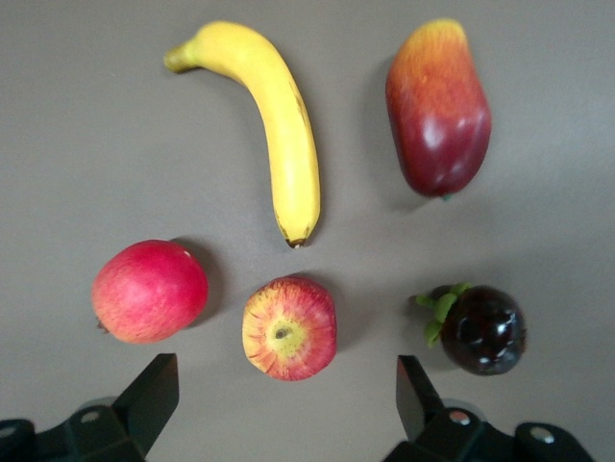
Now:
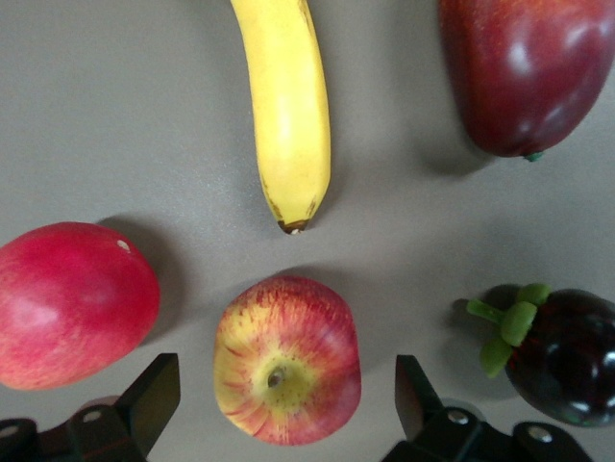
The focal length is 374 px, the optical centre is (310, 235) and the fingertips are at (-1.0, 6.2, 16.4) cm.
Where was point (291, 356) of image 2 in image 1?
[290, 320]
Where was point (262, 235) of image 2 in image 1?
[276, 250]
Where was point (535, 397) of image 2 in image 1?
[456, 357]
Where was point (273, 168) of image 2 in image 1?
[282, 205]
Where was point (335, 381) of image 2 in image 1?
[317, 335]
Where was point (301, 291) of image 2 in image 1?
[298, 282]
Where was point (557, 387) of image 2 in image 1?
[467, 347]
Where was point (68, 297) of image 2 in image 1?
[159, 282]
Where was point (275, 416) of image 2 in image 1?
[280, 358]
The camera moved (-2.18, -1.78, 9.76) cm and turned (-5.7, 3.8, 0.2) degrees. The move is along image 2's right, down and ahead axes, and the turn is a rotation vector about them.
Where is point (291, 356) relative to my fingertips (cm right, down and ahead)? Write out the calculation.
In image 1: (290, 320)
Lens distortion: small
With the camera's turn undone = (290, 320) rotated by (5.7, -3.8, -0.2) degrees = (266, 282)
Parallax in y = 282 - 356 = -74 px
Pixels from centre = 282 - 235 = 47 px
Depth = (focal length * move down - pixels from centre * move ahead) / parallax = (374 * (-1.78) - 47 * 9.76) / (-74) = (-665.72 - 458.72) / (-74) = -1124.44 / (-74) = 15.2 cm
Right of the camera = (x - centre x) * depth / focal length = (291 - 310) * 15.2 / 374 = -0.8 cm
Down from the camera = (y - centre y) * depth / focal length = (356 - 235) * 15.2 / 374 = 4.9 cm
Offset = (right, down, depth) - fingertips = (-0.8, 4.9, 15.2) - (-1.0, 6.2, 16.4) = (0.2, -1.3, -1.2) cm
Would the fingertips close on that exact spot? maybe
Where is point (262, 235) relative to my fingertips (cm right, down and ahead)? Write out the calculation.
In image 1: (276, 250)
Lens distortion: small
With the camera's turn undone = (276, 250) rotated by (5.7, -3.8, -0.2) degrees = (251, 213)
Parallax in y = 213 - 235 = -22 px
Pixels from centre = 213 - 235 = -22 px
Depth = (focal length * move down - pixels from centre * move ahead) / parallax = (374 * (-1.78) - (-22) * 9.76) / (-22) = (-665.72 - (-214.72)) / (-22) = -451 / (-22) = 20.5 cm
Right of the camera = (x - centre x) * depth / focal length = (262 - 310) * 20.5 / 374 = -2.6 cm
Down from the camera = (y - centre y) * depth / focal length = (235 - 235) * 20.5 / 374 = 0.0 cm
Offset = (right, down, depth) - fingertips = (-2.6, 0.0, 20.5) - (-1.0, 6.2, 16.4) = (-1.6, -6.2, 4.1) cm
Would the fingertips close on that exact spot? no
